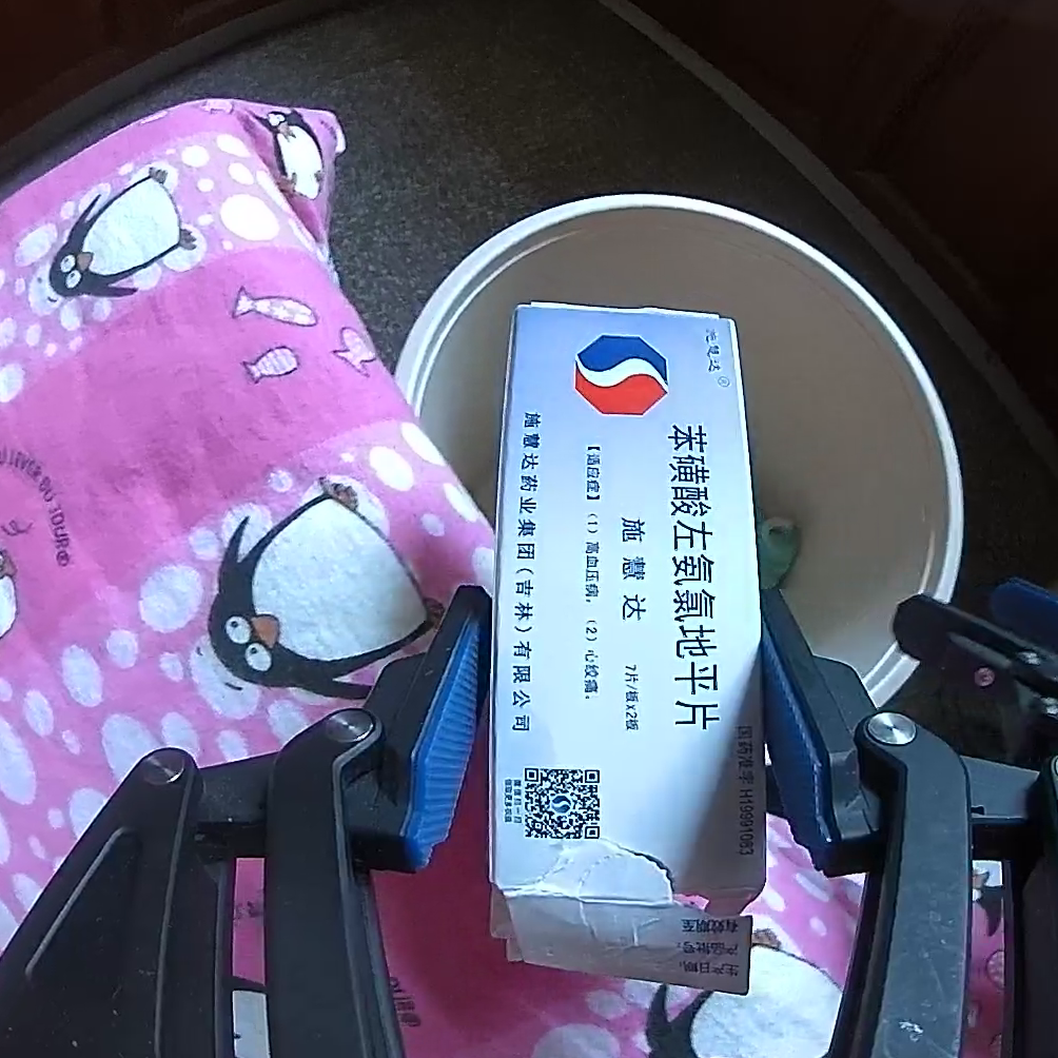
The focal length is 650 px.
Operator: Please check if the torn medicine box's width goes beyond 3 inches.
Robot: No
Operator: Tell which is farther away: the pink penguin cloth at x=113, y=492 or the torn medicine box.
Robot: The pink penguin cloth lies farther out.
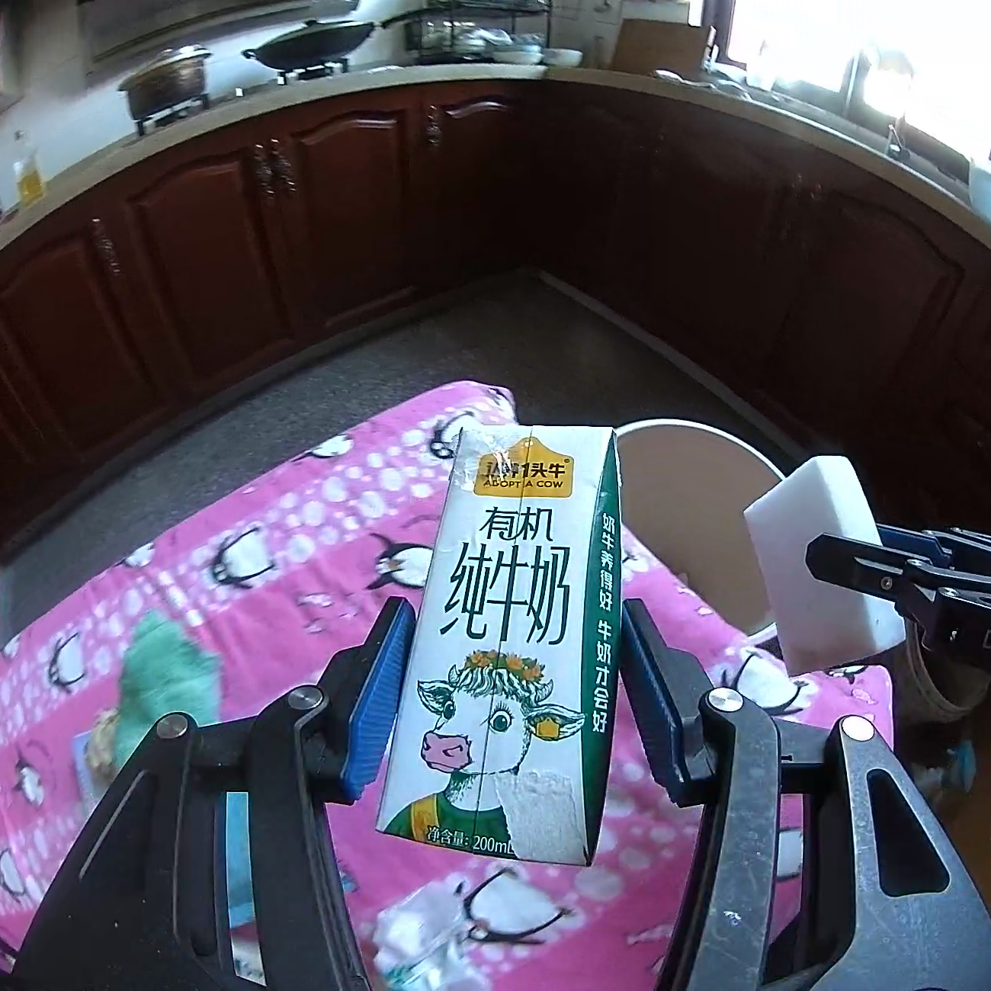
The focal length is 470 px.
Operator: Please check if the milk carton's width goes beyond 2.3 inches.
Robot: No
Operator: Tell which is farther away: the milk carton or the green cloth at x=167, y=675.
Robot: The green cloth lies farther out.
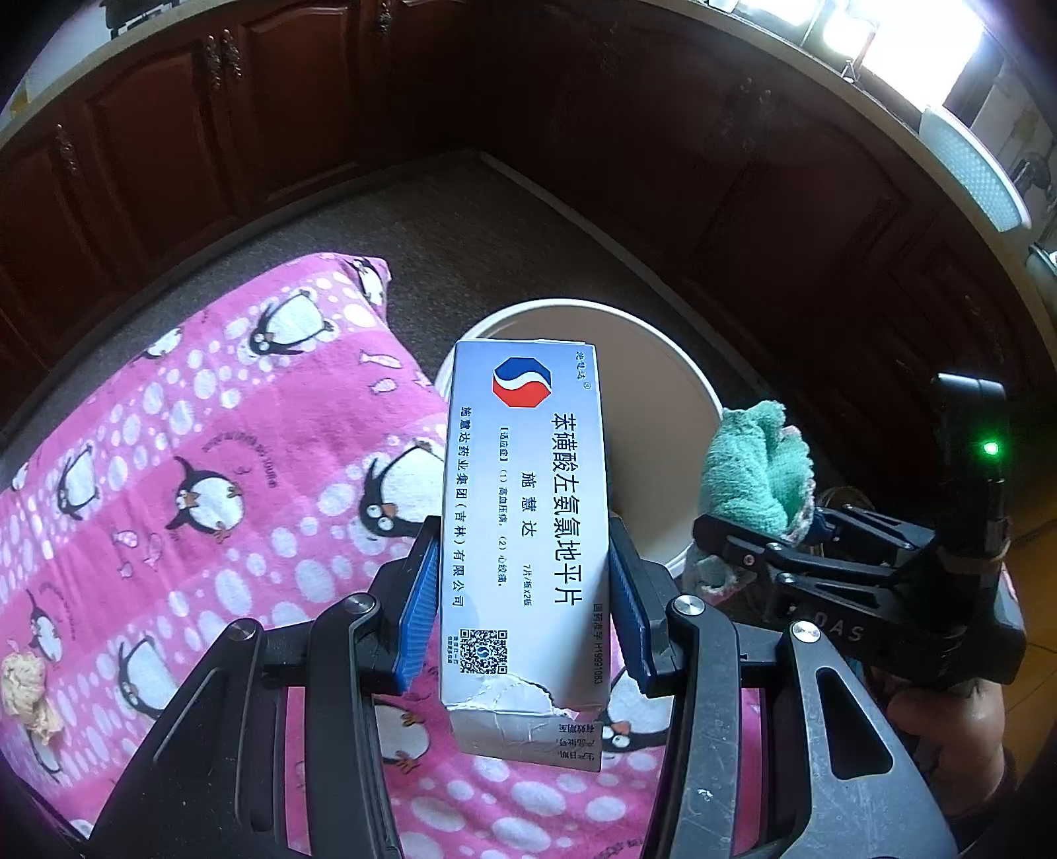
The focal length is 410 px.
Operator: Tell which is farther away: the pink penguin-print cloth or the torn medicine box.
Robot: The pink penguin-print cloth lies farther out.
